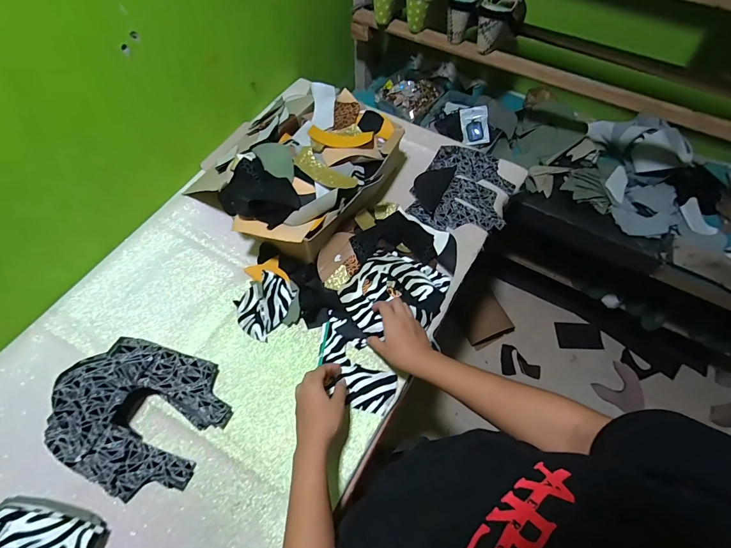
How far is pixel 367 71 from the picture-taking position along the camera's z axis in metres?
1.07

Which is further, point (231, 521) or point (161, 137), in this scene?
point (161, 137)

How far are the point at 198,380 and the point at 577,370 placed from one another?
1.33 metres

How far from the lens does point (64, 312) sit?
624mm

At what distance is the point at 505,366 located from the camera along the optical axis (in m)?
1.35

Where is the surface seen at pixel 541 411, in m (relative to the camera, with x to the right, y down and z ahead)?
(0.187, 0.146, 0.378)

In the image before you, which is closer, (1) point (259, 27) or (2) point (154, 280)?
(2) point (154, 280)

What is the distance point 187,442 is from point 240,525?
0.14 m

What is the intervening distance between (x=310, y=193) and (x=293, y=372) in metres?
0.30

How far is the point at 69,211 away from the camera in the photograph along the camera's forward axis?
0.61m

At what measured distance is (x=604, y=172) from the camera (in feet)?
2.99

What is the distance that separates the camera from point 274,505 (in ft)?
1.63

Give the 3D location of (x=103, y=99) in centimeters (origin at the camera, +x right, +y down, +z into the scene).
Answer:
(-41.2, -27.5, 56.0)

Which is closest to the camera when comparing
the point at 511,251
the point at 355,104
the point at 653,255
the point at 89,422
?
the point at 89,422

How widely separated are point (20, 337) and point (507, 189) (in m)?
0.94

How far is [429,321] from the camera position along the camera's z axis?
613mm

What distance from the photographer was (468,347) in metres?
1.38

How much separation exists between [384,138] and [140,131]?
0.44 metres

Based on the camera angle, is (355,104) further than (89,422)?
Yes

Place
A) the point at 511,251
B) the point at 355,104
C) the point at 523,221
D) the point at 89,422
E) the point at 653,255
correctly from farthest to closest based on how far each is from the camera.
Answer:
the point at 511,251 → the point at 523,221 → the point at 653,255 → the point at 355,104 → the point at 89,422

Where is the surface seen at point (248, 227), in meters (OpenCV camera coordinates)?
(-0.190, -0.076, 0.577)

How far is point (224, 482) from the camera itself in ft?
1.67

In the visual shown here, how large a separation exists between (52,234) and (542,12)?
1488mm
